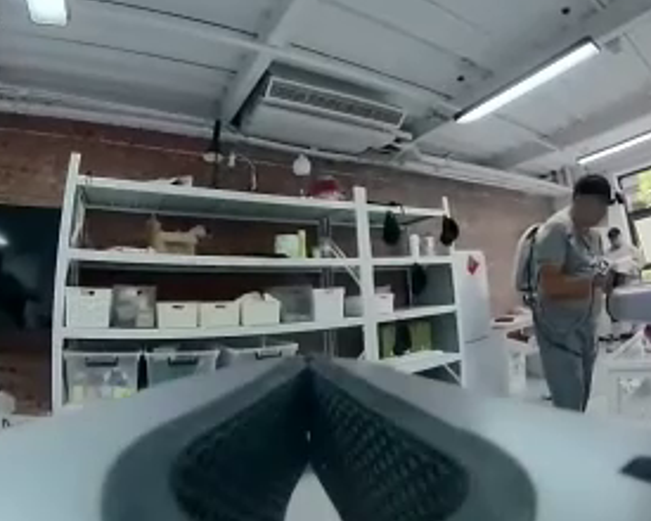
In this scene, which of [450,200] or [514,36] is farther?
[450,200]

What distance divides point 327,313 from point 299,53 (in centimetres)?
178.0

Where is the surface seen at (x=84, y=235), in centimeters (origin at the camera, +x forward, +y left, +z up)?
(223.7, 171.2, 11.8)

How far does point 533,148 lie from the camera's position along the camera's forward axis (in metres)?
4.12

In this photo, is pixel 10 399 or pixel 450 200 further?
pixel 450 200

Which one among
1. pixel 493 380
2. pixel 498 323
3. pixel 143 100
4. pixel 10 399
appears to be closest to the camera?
pixel 10 399

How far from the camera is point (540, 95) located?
295.8cm

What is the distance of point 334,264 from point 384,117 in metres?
1.32

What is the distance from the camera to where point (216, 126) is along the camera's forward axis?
2.22 meters

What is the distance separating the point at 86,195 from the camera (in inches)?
78.29

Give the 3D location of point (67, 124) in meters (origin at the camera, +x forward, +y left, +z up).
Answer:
(2.214, 1.994, 0.975)

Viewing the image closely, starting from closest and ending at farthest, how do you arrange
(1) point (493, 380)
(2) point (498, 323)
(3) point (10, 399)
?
(3) point (10, 399), (1) point (493, 380), (2) point (498, 323)

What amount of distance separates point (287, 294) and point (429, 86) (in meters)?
2.13

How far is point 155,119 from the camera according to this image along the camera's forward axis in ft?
8.10

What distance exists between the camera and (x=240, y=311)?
215.8cm

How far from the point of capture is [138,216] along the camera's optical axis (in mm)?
2442

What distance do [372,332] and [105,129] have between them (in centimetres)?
257.5

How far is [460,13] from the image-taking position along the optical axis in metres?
1.91

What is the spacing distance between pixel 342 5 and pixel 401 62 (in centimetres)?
78.5

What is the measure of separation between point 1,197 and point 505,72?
401.5cm

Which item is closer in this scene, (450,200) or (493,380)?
(493,380)

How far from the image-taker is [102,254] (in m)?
1.78

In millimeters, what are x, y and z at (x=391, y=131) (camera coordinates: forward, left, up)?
(2970, -597, 1118)
